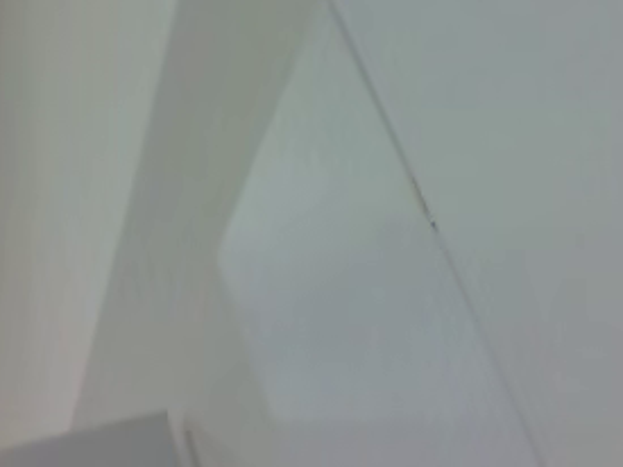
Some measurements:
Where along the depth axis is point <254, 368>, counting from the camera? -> 1.273 m.
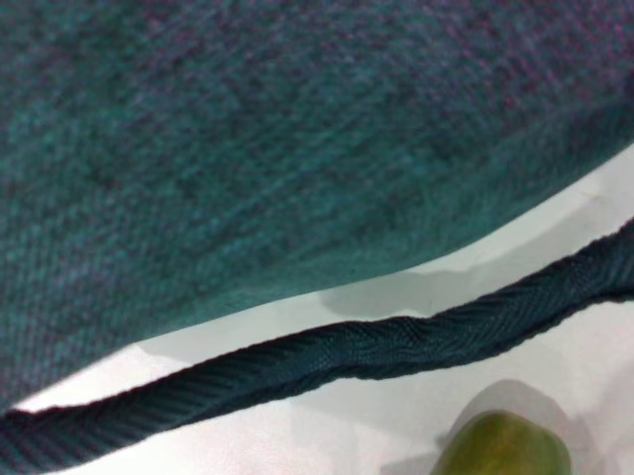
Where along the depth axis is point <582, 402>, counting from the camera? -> 0.224 m.
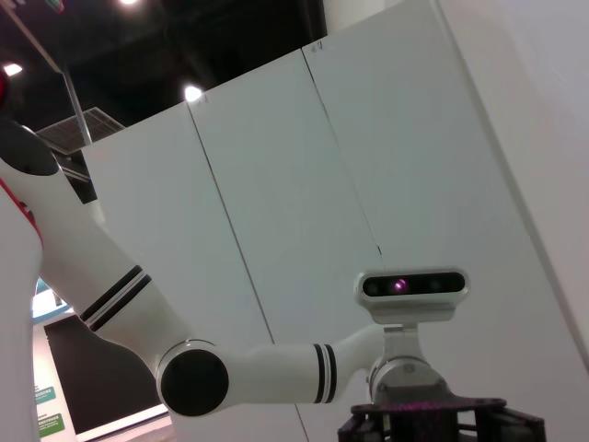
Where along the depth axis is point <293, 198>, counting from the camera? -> 1.475 m.
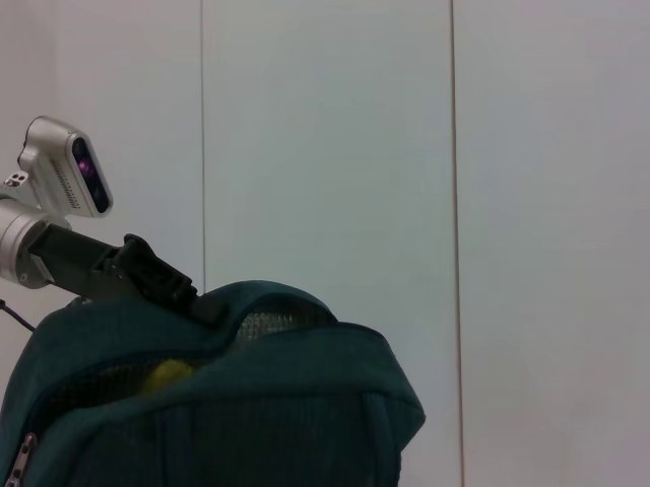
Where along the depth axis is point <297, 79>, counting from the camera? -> 0.714 m.
